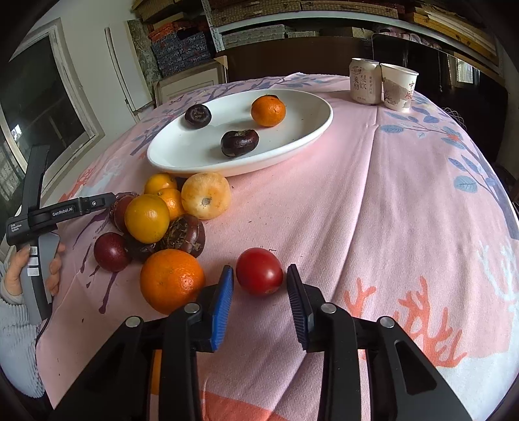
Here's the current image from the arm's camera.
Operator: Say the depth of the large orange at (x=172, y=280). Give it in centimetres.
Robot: Approximately 10.4 centimetres.
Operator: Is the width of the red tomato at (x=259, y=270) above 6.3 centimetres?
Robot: nope
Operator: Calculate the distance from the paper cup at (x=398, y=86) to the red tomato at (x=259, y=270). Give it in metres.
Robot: Approximately 0.362 metres.
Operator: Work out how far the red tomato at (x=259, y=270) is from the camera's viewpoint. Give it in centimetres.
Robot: It's 10.8 centimetres away.
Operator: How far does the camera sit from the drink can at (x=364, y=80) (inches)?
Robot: Estimated at 10.0 inches.
